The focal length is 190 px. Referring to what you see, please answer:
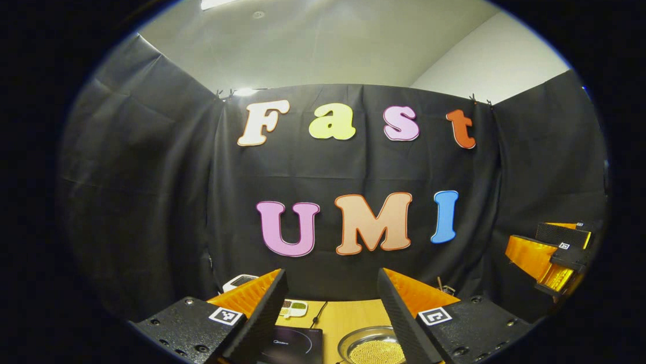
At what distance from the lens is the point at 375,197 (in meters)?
0.78

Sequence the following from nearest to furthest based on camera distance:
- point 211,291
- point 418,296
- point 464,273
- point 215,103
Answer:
1. point 418,296
2. point 464,273
3. point 211,291
4. point 215,103

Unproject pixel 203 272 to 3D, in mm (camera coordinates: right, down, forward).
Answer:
(-657, 541, 733)

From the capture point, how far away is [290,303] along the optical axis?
2.308 ft

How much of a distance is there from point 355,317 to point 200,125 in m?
1.35

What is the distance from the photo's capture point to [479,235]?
0.67m

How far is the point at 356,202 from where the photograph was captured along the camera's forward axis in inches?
30.66

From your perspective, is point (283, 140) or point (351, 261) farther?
point (283, 140)

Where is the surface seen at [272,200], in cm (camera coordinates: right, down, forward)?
(-24.0, 9.6, 84.6)

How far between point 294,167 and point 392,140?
18.68 inches

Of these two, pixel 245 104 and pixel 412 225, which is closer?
pixel 412 225

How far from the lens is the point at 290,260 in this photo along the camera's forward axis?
2.631ft

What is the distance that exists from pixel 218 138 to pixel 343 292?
1166 mm

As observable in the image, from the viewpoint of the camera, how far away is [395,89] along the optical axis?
837 mm

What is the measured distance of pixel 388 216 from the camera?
755mm

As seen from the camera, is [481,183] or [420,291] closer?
[420,291]

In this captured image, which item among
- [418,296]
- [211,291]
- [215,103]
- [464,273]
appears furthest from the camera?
[215,103]

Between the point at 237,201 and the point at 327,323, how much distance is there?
0.78 metres

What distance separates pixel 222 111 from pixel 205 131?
0.651 ft

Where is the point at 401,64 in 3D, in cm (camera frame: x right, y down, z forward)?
(80.4, -143.9, 147.5)

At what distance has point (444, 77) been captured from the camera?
3.376 ft

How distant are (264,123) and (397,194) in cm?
77.2

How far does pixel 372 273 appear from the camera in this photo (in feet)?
2.44
